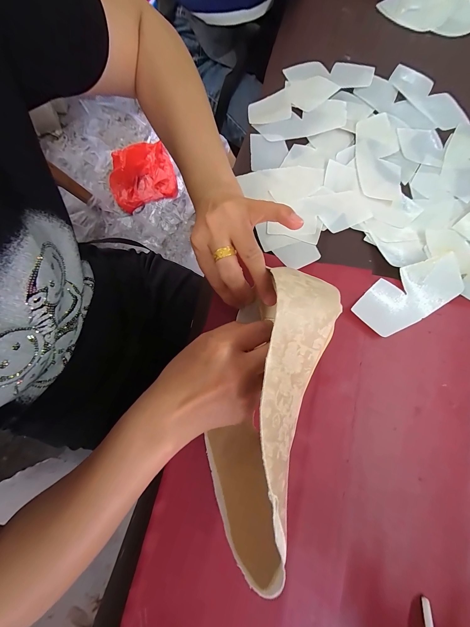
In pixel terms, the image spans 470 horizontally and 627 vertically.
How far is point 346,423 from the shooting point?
9.56 inches

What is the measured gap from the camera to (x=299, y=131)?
0.341 meters

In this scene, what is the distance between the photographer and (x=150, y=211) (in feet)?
3.683

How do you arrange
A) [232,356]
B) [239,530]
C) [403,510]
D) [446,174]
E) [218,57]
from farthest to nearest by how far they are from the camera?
[218,57] → [446,174] → [403,510] → [239,530] → [232,356]

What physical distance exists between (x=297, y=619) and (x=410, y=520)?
0.130 metres

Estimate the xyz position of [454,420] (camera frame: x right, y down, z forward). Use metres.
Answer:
(0.219, 0.107, 0.242)

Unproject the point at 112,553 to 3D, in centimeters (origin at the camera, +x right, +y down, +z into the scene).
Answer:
(-25.0, 49.0, 49.6)

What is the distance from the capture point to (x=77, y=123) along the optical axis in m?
1.237

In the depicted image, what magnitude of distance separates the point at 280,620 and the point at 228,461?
133 millimetres

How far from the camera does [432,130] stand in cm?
34.8

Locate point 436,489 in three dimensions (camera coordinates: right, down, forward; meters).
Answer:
(0.190, 0.165, 0.227)

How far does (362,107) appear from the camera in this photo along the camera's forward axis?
13.96 inches

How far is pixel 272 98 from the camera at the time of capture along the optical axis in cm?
36.4

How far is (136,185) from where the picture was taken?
114.5cm

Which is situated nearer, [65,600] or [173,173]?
[65,600]

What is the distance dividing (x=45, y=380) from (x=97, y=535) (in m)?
0.181

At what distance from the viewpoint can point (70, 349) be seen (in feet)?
1.015

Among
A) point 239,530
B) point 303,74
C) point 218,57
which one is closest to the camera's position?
point 239,530

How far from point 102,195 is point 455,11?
1.221 metres

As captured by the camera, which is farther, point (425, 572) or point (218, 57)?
point (218, 57)

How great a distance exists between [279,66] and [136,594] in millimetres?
777

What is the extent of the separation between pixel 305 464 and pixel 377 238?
0.909 feet

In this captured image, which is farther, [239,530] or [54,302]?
[54,302]
